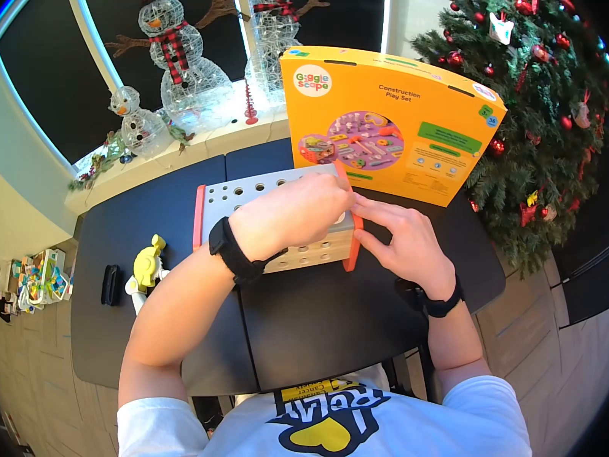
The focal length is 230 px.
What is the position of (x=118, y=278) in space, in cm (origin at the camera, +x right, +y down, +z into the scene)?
(-48.3, 13.6, 45.9)

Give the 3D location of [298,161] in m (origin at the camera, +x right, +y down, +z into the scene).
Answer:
(-0.012, -0.151, 0.518)

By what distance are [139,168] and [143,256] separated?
1.160 meters

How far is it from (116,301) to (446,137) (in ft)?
2.686

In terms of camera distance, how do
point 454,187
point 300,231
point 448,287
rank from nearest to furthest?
1. point 300,231
2. point 448,287
3. point 454,187

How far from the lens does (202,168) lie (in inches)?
24.32

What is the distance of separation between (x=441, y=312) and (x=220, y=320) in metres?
0.390

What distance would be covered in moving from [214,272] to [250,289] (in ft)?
0.844

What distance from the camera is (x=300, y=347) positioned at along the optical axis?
0.410 meters

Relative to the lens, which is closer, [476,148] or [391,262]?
[391,262]

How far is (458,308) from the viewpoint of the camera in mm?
261

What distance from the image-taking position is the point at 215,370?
0.370 metres

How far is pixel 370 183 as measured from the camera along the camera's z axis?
0.524 metres

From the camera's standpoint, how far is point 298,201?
0.228m

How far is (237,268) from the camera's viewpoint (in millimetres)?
216

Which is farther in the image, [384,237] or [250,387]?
[250,387]

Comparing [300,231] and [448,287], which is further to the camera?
[448,287]

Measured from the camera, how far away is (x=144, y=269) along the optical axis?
1.414 ft

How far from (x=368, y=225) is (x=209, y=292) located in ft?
0.727

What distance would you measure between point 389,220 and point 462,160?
265mm

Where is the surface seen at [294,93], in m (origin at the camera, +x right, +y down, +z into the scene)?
(-0.015, -0.240, 0.367)

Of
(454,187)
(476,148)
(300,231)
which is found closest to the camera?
(300,231)

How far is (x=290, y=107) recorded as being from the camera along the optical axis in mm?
394
